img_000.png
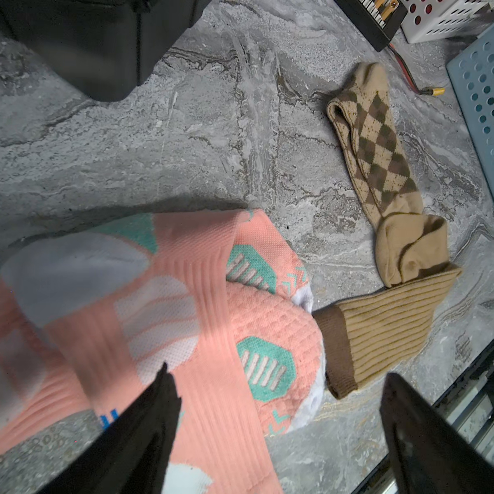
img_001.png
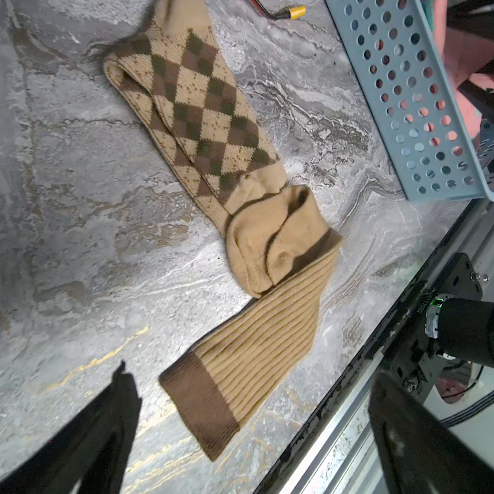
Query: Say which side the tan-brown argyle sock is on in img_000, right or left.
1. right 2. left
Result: 1
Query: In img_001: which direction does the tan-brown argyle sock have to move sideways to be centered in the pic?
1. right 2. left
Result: 1
